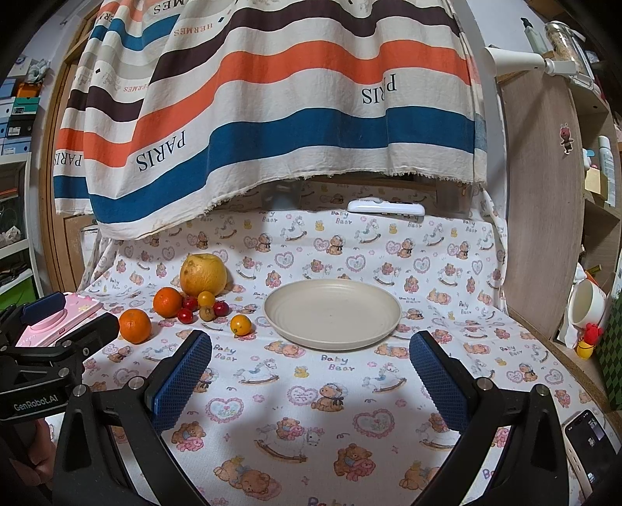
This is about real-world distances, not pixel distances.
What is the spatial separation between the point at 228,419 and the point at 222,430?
0.01 meters

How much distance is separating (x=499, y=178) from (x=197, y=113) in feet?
2.02

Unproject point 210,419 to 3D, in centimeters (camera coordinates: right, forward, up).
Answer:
(-8.7, 16.1, -13.6)

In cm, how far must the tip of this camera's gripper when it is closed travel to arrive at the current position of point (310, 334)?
17.5

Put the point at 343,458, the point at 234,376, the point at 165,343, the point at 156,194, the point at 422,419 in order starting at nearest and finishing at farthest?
the point at 343,458, the point at 422,419, the point at 234,376, the point at 165,343, the point at 156,194

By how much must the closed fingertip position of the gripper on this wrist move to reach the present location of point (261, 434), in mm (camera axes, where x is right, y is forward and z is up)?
(-41, 25, -103)

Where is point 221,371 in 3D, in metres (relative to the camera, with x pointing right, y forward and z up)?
(-0.097, 0.226, -0.117)

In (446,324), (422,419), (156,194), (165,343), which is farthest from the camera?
(156,194)

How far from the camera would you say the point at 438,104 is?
0.28 metres

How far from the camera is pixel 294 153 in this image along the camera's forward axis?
0.35 meters

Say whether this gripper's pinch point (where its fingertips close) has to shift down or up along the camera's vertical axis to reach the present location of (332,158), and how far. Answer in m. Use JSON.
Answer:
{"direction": "up", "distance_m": 0.200}

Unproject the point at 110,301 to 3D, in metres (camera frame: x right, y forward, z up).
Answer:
(-0.420, 0.363, -0.082)

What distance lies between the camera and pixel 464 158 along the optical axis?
30.8 centimetres

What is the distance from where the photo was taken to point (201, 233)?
0.44m

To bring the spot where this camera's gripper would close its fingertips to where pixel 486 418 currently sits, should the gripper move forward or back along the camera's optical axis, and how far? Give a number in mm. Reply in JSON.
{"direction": "back", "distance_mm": 85}

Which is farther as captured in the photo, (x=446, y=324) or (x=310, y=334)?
(x=446, y=324)

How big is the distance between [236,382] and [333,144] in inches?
13.80

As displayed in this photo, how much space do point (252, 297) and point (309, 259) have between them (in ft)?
0.41

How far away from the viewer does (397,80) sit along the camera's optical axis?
290 mm

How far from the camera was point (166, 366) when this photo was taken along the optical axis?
0.232 feet

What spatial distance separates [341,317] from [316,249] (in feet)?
0.48

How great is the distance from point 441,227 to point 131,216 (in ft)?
2.01

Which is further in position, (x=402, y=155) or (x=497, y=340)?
(x=402, y=155)

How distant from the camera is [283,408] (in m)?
0.18

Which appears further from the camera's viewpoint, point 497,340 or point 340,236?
point 340,236

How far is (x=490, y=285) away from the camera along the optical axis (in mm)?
403

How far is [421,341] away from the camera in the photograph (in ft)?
0.30
